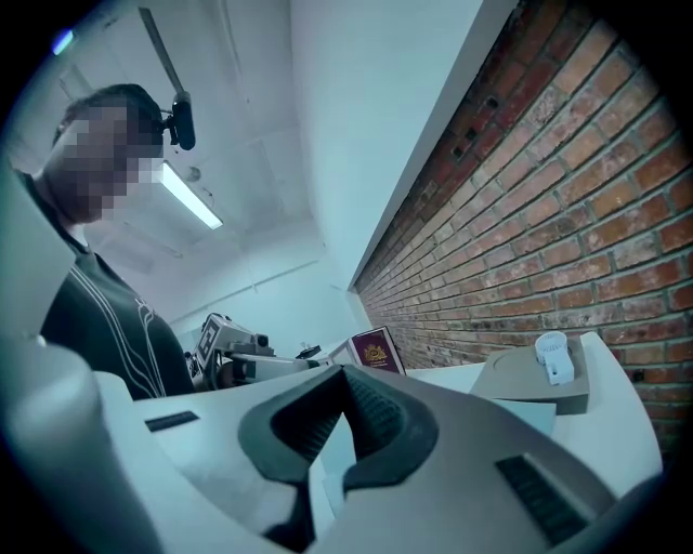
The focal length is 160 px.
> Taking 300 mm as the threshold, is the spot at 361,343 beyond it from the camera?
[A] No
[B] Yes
B
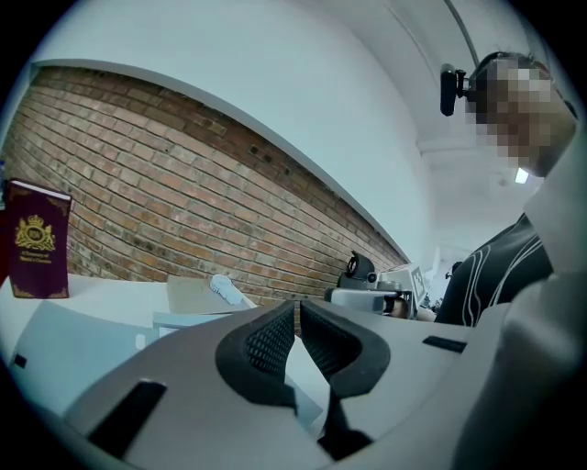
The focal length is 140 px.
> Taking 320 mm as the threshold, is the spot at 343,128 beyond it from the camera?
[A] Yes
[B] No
A
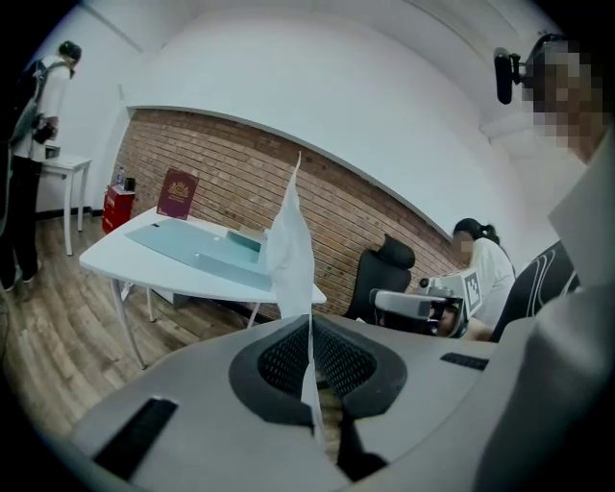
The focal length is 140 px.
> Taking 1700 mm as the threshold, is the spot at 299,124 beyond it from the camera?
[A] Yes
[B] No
B
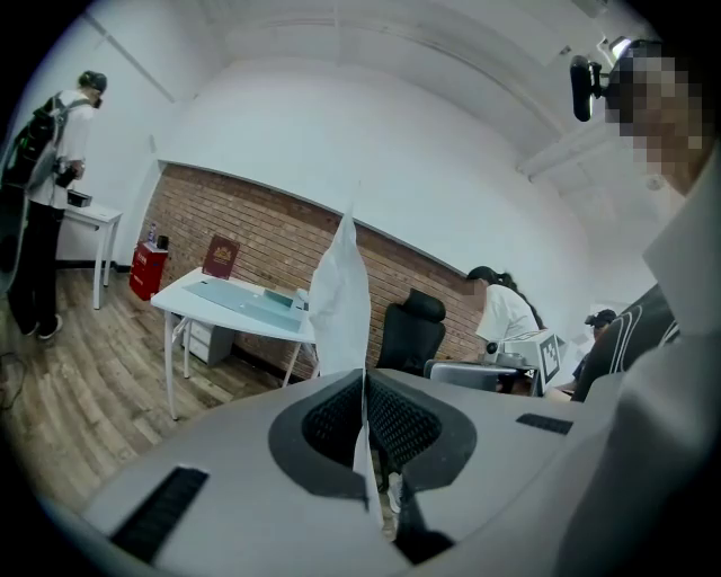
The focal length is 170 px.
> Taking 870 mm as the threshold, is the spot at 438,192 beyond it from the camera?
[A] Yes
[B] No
A
